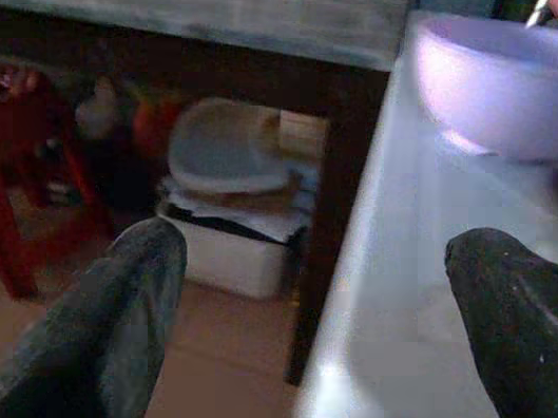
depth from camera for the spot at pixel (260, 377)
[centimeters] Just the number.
87.9
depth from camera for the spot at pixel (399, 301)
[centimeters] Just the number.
15.1
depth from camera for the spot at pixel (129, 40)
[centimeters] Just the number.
52.8
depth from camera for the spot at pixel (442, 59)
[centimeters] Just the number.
26.4
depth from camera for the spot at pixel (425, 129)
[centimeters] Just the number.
29.1
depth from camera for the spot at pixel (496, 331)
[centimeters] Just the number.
7.8
